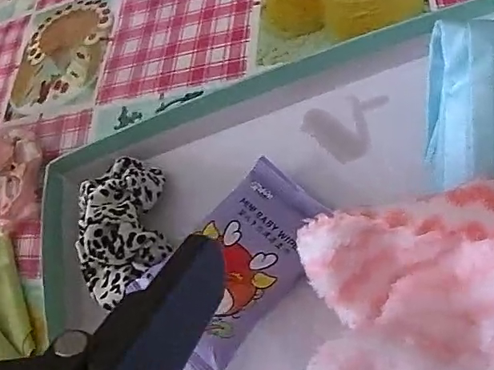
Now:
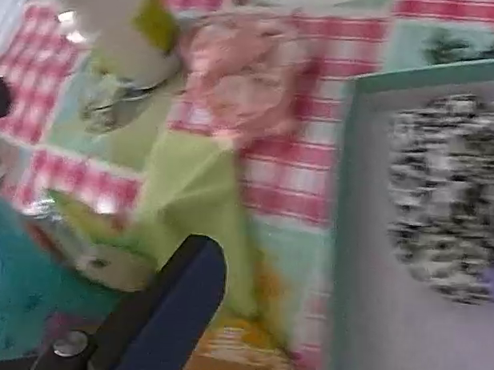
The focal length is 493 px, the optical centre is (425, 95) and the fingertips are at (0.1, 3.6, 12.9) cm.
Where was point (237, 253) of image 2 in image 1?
[16, 310]
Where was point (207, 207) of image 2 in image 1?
out of view
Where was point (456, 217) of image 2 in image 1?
[98, 251]
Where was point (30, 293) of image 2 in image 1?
out of view
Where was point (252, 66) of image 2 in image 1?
[8, 168]
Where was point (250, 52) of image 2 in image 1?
[2, 158]
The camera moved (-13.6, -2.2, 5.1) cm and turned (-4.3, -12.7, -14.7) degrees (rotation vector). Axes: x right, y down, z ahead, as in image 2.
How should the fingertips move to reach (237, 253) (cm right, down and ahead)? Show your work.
Same point in image 1: (16, 310)
Lens distortion: too large to triangulate
Estimated depth: about 21.3 cm
Right of the camera: about -8.9 cm
Down from the camera: about 7.5 cm
From the fingertips = (right, down, depth) - fingertips = (-8.9, 7.5, 21.3) - (0.1, 3.6, 12.9) = (-9.0, 3.9, 8.4) cm
Would the fingertips close on that exact spot? no
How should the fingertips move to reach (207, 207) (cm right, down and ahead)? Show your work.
Same point in image 1: out of view, so can't triangulate
Estimated depth: about 22.0 cm
Right of the camera: about -10.6 cm
Down from the camera: about 5.4 cm
From the fingertips = (right, down, depth) - fingertips = (-10.6, 5.4, 22.0) - (0.1, 3.6, 12.9) = (-10.7, 1.8, 9.1) cm
Would the fingertips close on that exact spot? no
